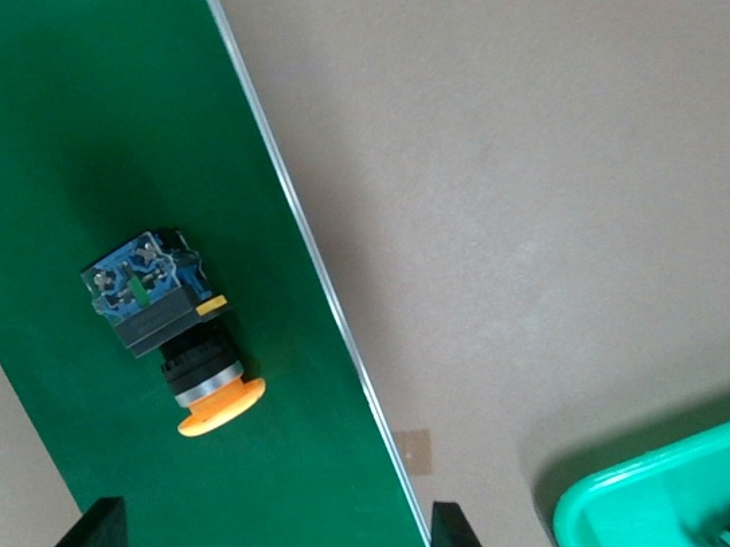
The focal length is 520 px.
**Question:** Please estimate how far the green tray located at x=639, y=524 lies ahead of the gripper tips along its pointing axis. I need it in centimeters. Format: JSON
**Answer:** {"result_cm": 12.5}

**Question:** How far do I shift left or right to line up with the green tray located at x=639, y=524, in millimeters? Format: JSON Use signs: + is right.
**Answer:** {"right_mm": 198}

